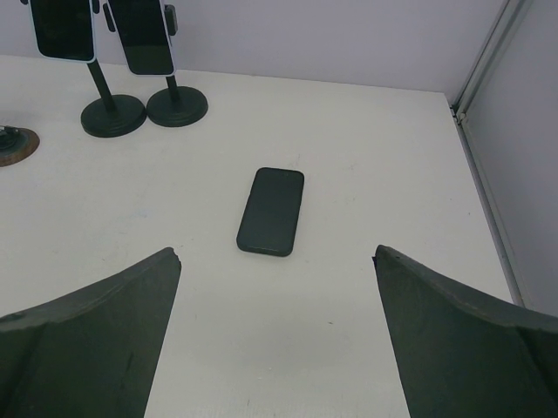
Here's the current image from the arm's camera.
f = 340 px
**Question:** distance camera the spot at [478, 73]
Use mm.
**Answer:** 642 mm

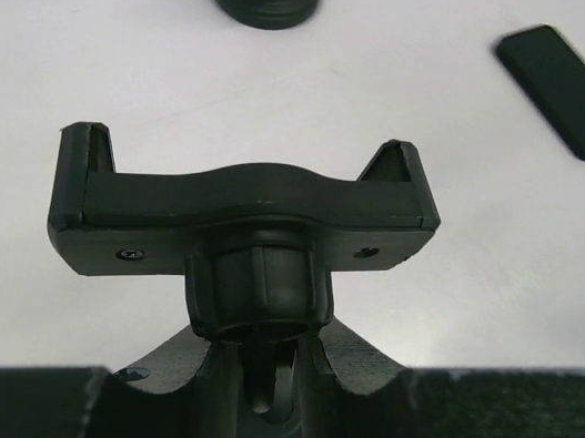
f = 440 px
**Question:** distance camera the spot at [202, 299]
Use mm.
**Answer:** 88 mm

